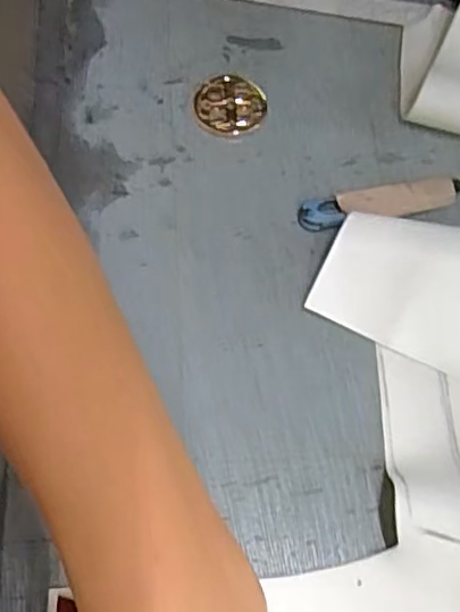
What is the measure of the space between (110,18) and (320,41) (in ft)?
0.47

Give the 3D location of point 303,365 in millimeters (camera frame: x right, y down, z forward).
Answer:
(39, 31, 352)

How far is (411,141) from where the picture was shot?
16.72 inches

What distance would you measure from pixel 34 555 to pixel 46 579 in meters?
0.01

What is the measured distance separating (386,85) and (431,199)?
0.292 feet

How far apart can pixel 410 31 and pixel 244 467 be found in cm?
31.7

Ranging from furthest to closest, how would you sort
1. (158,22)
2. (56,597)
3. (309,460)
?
(158,22) → (309,460) → (56,597)

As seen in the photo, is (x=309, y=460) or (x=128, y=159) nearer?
(x=309, y=460)

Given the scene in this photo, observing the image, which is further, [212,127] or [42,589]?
[212,127]

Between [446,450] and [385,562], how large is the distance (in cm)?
6.2

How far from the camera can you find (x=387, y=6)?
1.574ft

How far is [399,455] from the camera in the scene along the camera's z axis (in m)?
0.33

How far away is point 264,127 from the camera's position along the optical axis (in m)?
0.42

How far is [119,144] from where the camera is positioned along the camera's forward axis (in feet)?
1.36

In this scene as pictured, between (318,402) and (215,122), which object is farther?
(215,122)

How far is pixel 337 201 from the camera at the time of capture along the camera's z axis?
0.39 m

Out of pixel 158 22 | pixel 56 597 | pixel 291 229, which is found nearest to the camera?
pixel 56 597

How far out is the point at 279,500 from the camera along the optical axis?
320 mm

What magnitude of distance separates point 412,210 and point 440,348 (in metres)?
0.09

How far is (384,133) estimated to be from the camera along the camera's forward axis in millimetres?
426

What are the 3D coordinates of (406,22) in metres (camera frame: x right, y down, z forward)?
(0.119, -0.191, 0.472)

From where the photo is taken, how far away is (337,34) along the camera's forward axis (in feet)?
1.53

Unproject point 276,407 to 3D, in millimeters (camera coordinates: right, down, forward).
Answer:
(24, 52, 342)
